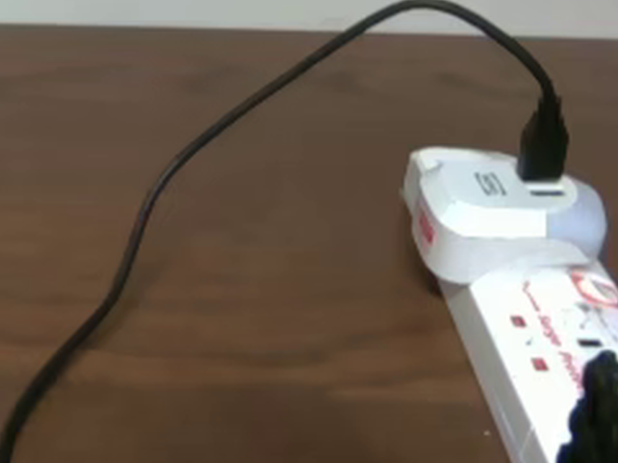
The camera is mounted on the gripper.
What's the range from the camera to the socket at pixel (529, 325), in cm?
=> ~34.2 centimetres
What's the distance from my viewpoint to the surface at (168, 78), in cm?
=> ~53.6 centimetres
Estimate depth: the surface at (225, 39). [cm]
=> ~59.5 centimetres
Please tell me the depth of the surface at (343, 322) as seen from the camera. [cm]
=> ~36.8 centimetres
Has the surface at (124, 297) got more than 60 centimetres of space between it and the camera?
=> no
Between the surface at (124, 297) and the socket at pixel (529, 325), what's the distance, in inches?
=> ~6.4 inches
